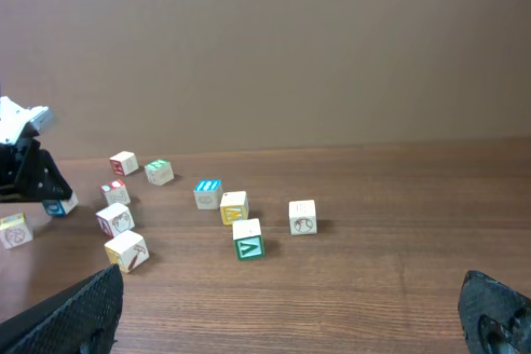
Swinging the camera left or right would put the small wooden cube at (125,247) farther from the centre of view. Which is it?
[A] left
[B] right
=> [B]
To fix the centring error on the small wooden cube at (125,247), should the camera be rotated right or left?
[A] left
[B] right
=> [A]
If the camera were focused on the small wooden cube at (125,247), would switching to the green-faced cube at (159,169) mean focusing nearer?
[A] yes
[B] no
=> [B]
